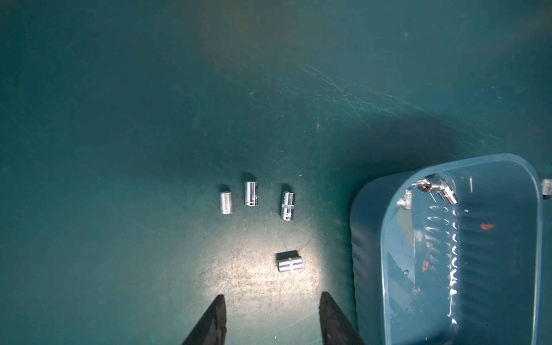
Distance of the small shiny chrome cylindrical socket seen at column 288, row 198 from the gripper fingertips? (in centimetres) Number only.
Answer:
10
